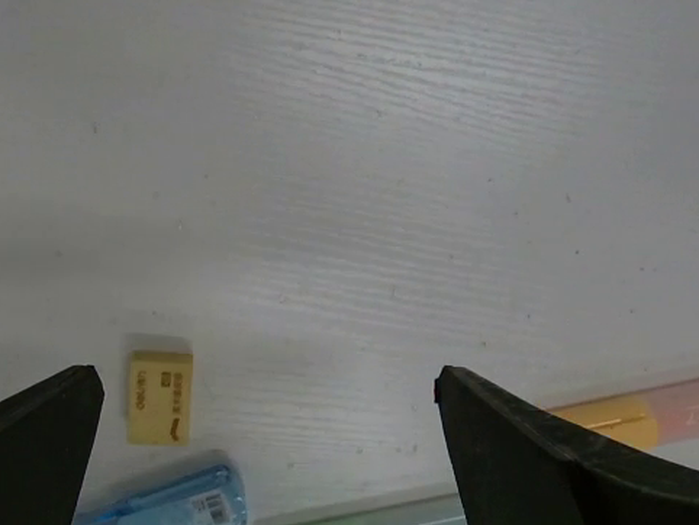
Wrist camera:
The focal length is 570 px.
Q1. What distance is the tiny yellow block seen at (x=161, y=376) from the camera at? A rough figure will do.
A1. 0.20 meters.

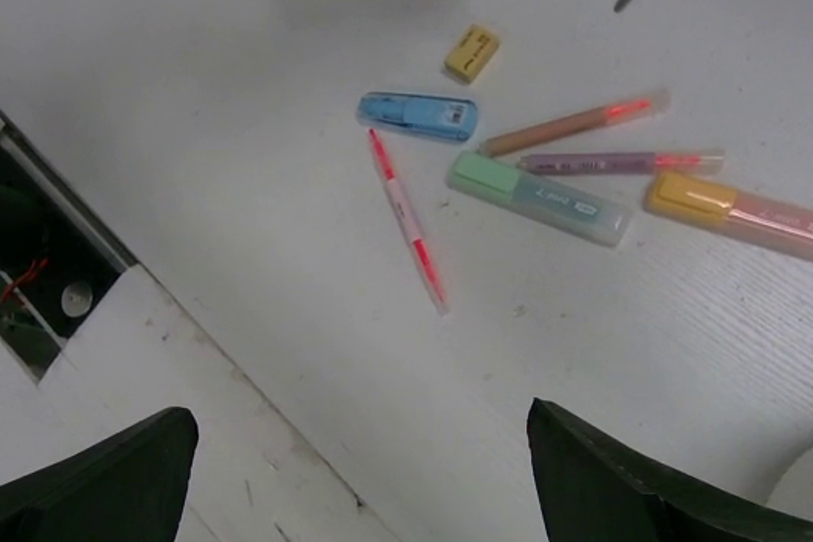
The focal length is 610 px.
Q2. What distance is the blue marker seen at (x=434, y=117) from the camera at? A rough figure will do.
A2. 0.41 meters.

